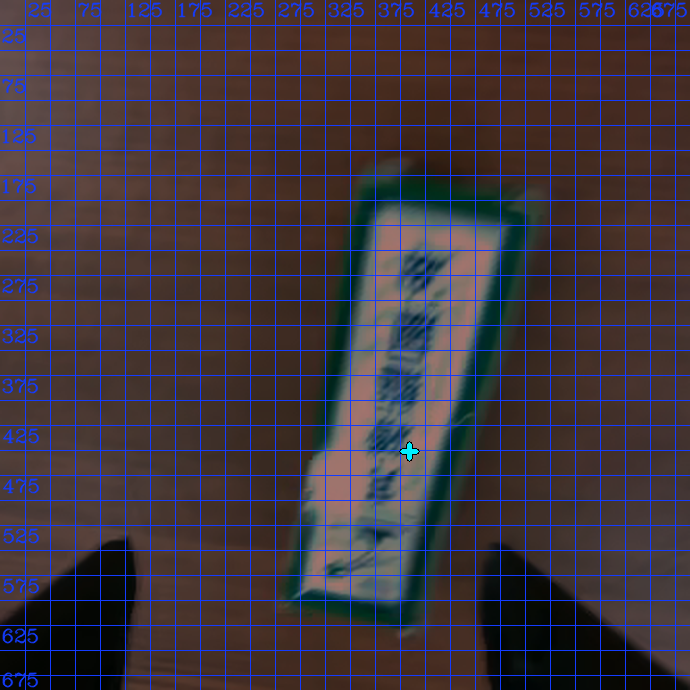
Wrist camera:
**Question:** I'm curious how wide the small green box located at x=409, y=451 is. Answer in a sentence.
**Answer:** The small green box located at x=409, y=451 measures 3cm across.

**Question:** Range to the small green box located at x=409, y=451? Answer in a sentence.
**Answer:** The small green box located at x=409, y=451 lies at roughly 13cm from the camera.

